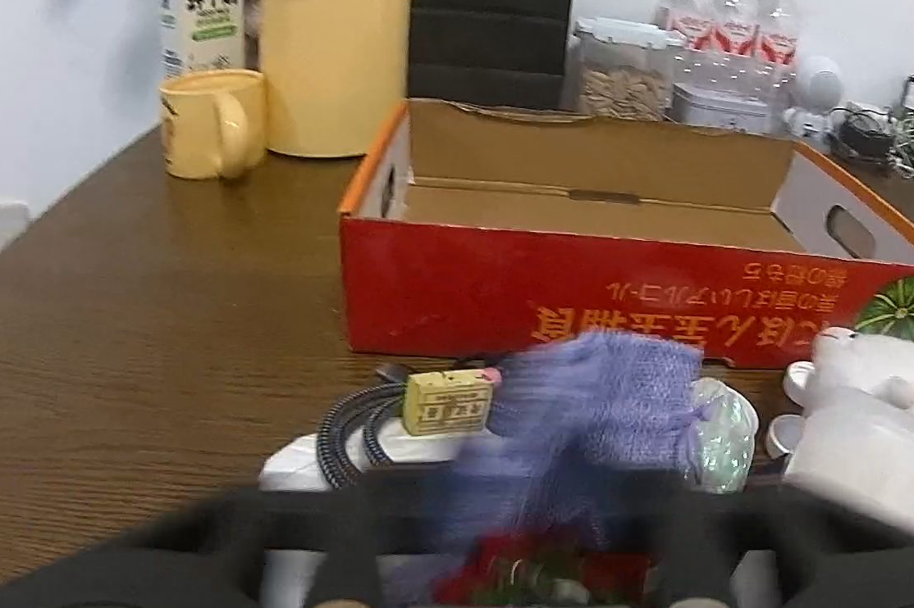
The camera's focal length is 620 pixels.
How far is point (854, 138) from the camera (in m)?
0.752
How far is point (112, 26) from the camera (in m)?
0.634
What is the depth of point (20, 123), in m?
0.670
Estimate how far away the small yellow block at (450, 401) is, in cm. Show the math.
Real span ≈ 2.4 cm
Edge pixels: (450, 369), (450, 435)
Span in pixels = 435 − 369 = 66 px
Depth = focal length × real span / span in pixels = 620 × 2.4 / 66 = 22.5 cm
